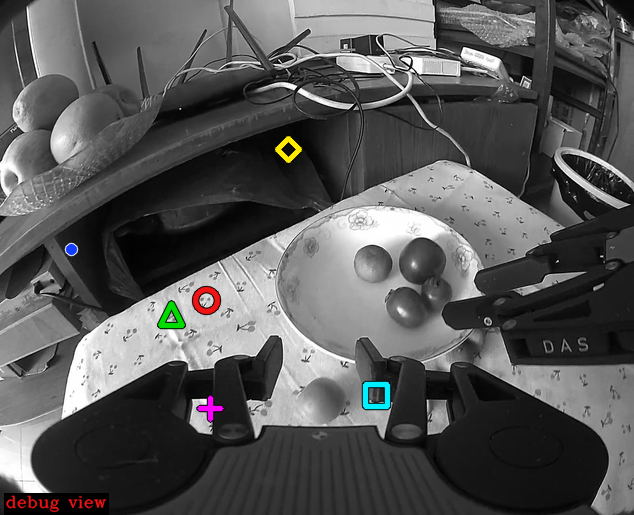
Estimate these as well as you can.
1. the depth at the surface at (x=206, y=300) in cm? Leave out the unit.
27.4
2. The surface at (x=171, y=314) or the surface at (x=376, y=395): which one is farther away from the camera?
surface at (x=171, y=314)
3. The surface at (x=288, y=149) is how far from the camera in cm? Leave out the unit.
49.1
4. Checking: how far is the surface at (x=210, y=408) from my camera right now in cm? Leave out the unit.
20.0
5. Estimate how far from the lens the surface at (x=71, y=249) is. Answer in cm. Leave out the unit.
26.2
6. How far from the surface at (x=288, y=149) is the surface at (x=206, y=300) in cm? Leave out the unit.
33.4
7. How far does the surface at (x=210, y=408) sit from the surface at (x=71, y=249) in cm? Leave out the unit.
26.1
